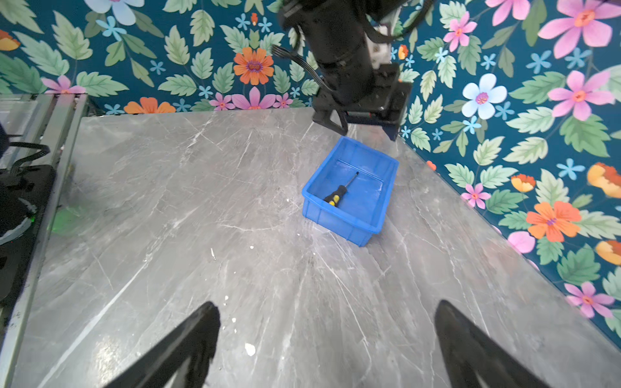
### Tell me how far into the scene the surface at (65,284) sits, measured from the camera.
Roughly 246 mm.

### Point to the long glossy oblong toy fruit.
Long glossy oblong toy fruit not found.

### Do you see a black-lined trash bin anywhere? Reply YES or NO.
NO.

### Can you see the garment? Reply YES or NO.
NO.

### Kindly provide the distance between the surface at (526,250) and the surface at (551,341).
Roughly 169 mm.

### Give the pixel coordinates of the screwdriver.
(337,193)

